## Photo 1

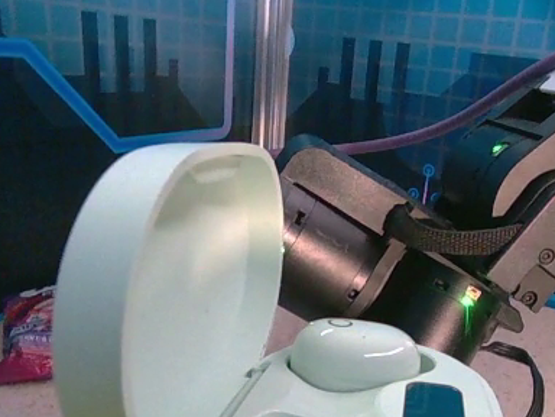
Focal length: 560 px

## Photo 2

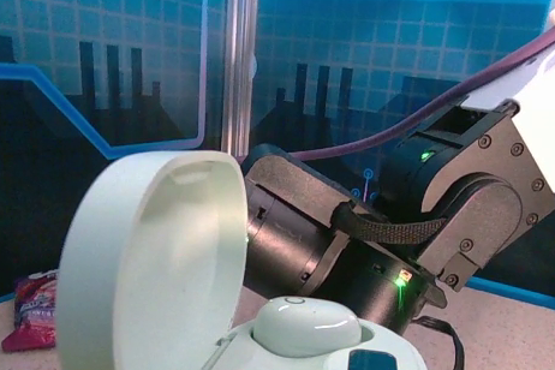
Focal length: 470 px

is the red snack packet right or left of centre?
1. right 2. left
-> 2
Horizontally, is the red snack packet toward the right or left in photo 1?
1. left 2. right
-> 1
